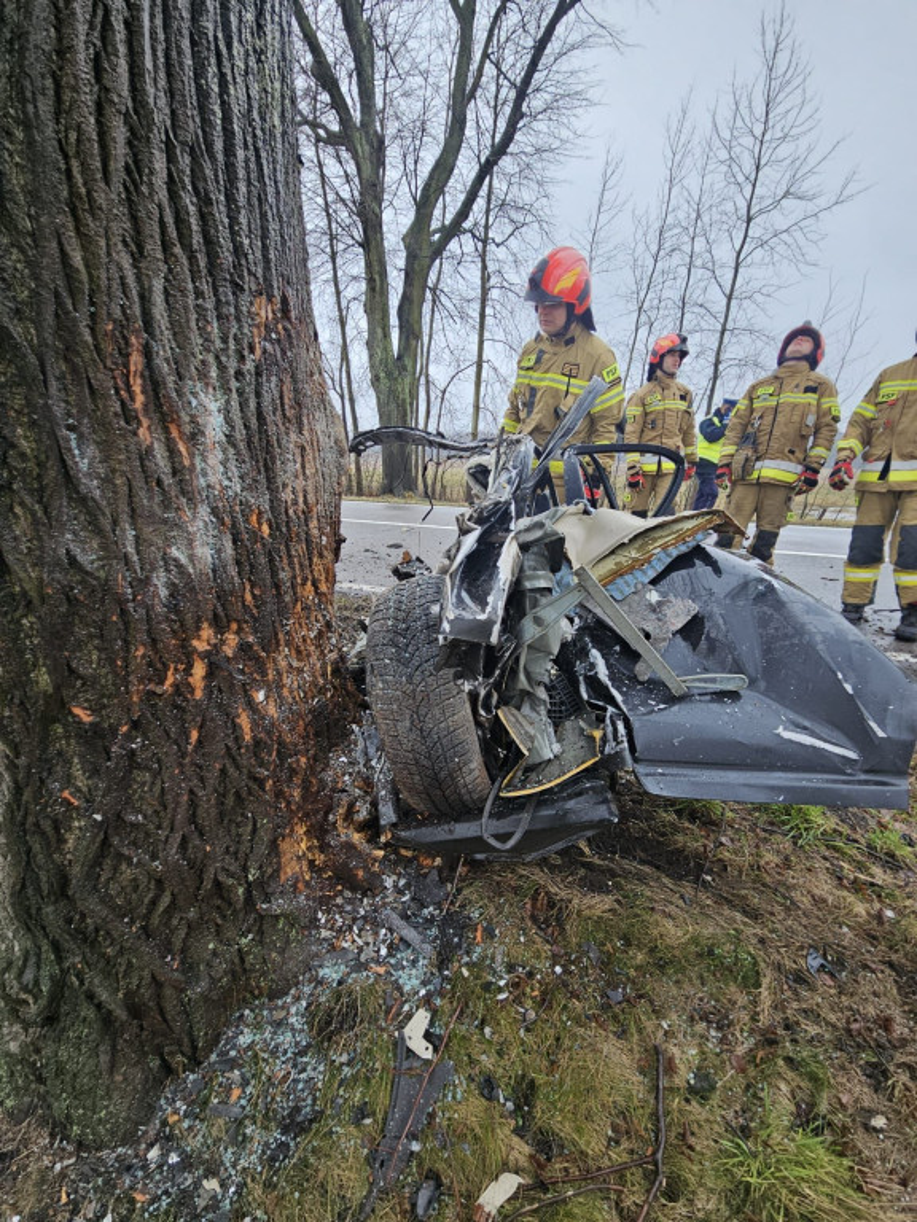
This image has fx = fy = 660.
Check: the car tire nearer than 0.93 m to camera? No.
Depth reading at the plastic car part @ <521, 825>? The plastic car part @ <521, 825> sits about 1.49 m away.
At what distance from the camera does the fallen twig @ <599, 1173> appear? About 1.20 m.
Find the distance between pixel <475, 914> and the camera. 1.50 m, roughly.
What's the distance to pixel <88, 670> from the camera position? Somewhere near 1.15 m.
